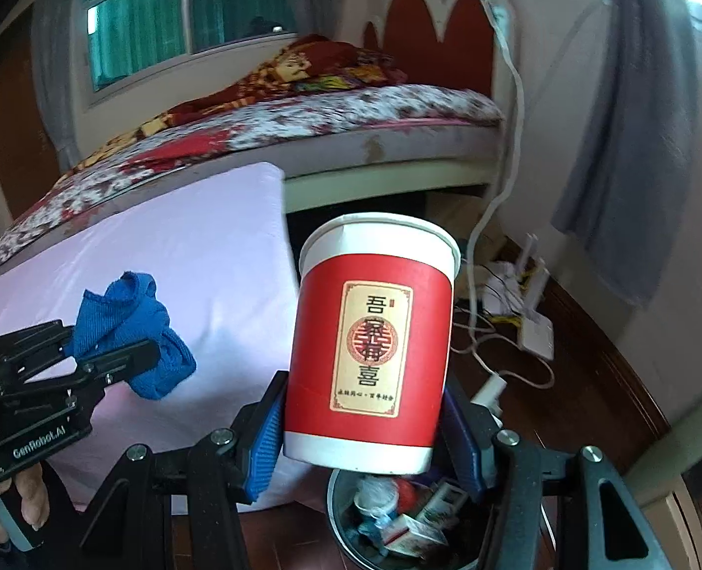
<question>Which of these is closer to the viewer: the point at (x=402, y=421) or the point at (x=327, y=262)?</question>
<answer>point at (x=402, y=421)</answer>
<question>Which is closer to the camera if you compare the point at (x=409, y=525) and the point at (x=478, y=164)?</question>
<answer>point at (x=409, y=525)</answer>
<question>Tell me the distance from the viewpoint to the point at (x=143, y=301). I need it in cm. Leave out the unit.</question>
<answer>15.2</answer>
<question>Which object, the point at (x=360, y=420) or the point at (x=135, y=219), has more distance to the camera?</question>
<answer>point at (x=135, y=219)</answer>
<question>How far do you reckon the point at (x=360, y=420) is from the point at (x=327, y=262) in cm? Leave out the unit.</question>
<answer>5.0</answer>
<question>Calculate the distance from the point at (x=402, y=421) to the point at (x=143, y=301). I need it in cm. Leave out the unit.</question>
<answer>16.0</answer>
